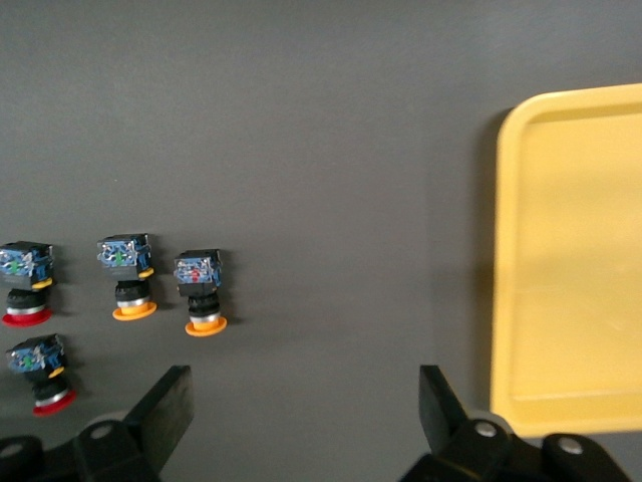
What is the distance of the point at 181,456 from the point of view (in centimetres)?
45.6

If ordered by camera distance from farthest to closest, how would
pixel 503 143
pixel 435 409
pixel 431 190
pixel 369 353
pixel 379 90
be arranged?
pixel 369 353 > pixel 431 190 > pixel 379 90 > pixel 503 143 > pixel 435 409

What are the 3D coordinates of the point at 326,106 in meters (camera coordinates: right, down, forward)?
(0.002, -0.119, 0.342)

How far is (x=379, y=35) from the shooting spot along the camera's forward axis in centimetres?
32.4

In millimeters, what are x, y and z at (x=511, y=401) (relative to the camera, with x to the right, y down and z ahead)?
(199, 169, 410)

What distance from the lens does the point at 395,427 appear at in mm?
435

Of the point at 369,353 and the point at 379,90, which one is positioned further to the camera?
the point at 369,353

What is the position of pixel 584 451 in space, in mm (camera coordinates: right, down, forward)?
(63, 51, 94)

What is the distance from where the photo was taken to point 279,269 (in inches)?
15.24

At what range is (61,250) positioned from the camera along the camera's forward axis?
388mm

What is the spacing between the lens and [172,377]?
0.14 meters

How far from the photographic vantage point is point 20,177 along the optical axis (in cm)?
36.8

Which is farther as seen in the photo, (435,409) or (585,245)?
(585,245)

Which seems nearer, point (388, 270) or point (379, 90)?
point (379, 90)

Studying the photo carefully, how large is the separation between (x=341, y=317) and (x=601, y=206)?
26.6cm

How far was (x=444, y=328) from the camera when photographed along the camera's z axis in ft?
1.31

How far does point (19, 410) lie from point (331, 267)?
40.1 cm

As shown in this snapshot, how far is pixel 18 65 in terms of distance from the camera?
1.112 ft

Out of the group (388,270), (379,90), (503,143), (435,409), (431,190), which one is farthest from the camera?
(388,270)

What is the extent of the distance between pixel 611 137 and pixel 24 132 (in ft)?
1.74

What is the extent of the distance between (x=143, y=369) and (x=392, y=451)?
296 mm

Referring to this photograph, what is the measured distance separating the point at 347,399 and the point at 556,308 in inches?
9.27

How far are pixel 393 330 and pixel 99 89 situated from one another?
359 millimetres
